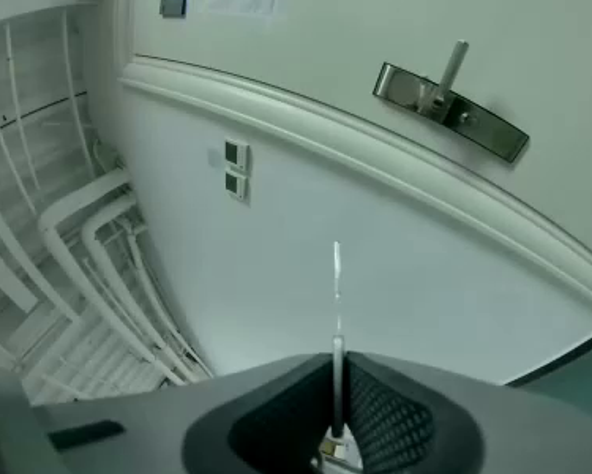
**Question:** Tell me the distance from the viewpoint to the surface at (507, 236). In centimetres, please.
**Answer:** The surface at (507, 236) sits about 43.1 centimetres away.

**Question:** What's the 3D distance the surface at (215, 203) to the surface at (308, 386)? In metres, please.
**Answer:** Estimated: 0.875 metres.

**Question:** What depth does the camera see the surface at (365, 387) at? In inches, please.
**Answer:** I'd estimate 3.1 inches.

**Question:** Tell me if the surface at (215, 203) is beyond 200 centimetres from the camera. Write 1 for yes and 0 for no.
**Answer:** 0

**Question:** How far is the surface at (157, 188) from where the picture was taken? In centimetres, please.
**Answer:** I'd say 103.4 centimetres.

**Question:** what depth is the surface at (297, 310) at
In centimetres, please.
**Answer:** Roughly 106.1 centimetres from the viewpoint.

